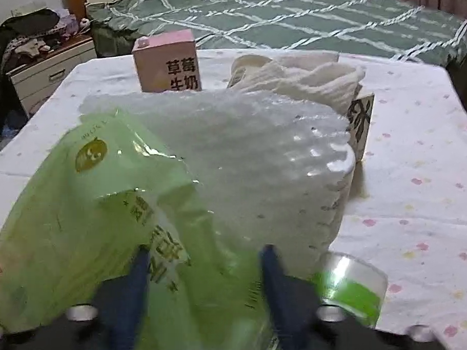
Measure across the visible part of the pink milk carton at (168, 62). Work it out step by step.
Real size ≈ 5.1 cm
Opposite edges: (134, 67), (197, 59)
Size in pixels = √((197 - 134)² + (67 - 59)²) = 64 px
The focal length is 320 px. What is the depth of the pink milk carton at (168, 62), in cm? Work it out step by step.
Distance = focal length × real size / size in pixels = 320 × 5.1 / 64 = 25.5 cm
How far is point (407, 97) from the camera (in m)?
0.352
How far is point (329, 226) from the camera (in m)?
0.124
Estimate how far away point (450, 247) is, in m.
0.192
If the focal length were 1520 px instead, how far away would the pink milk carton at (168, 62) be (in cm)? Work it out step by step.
Distance = focal length × real size / size in pixels = 1520 × 5.1 / 64 = 121.1 cm
